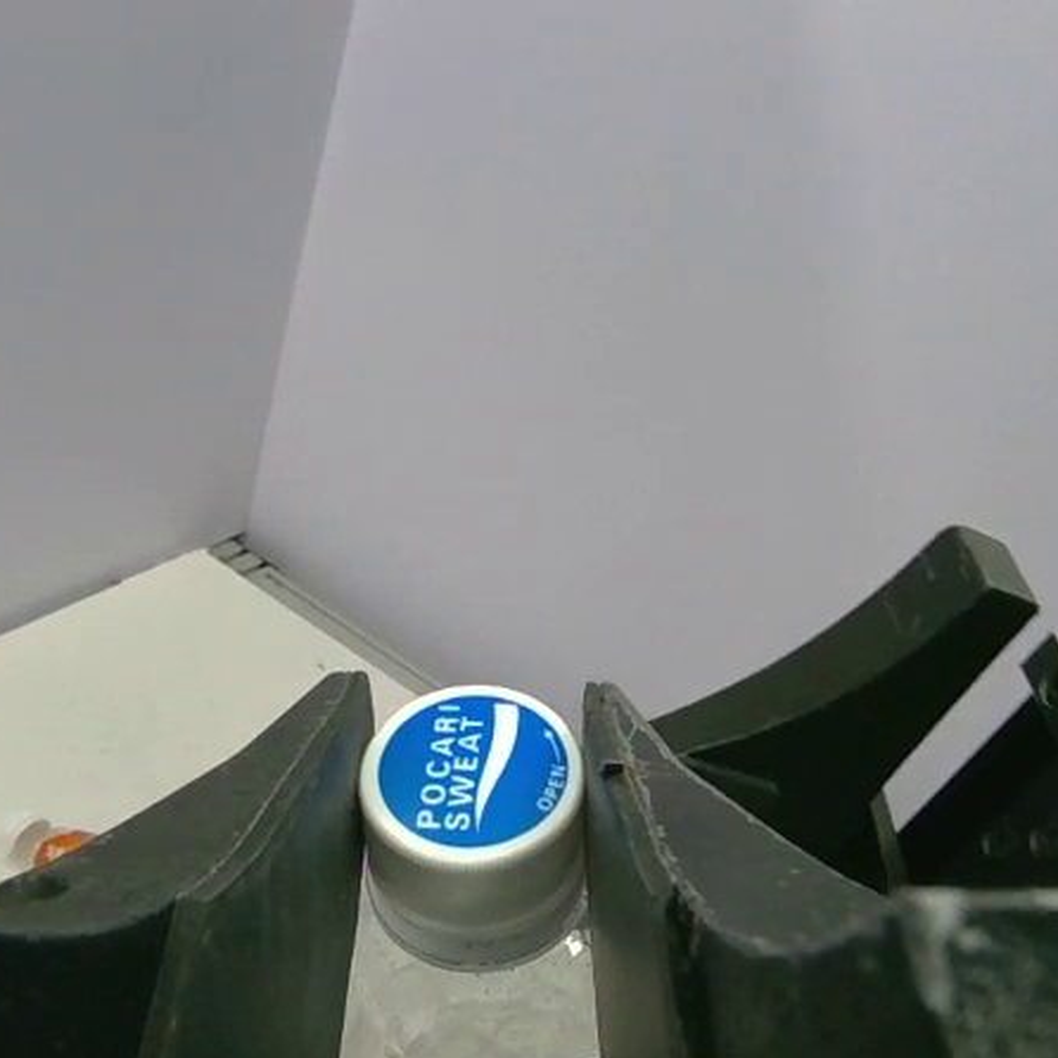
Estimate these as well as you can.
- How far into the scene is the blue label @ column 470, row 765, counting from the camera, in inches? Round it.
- I'd say 5 in.
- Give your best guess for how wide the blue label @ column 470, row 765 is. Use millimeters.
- I'd estimate 24 mm.
